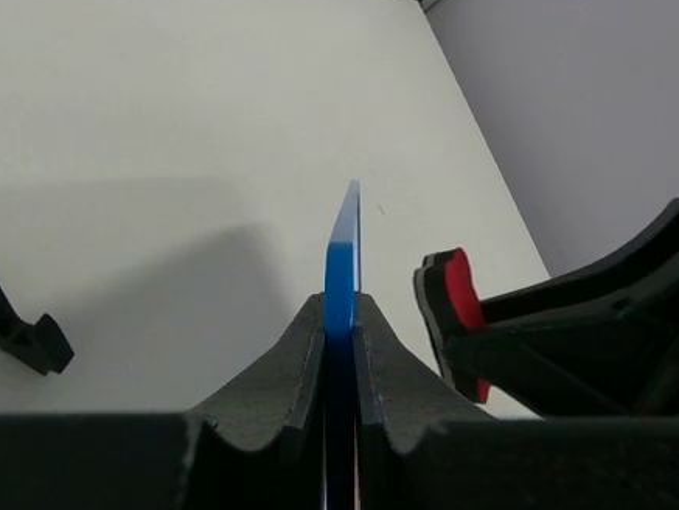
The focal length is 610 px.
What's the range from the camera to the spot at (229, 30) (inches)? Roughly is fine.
~21 inches
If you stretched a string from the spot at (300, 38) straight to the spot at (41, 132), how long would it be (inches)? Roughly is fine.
~13 inches
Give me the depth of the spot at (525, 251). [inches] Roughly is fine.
~32 inches
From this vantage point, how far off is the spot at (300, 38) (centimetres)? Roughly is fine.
~62 centimetres
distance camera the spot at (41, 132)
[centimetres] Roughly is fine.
~37 centimetres
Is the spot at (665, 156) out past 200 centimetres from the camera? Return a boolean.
false
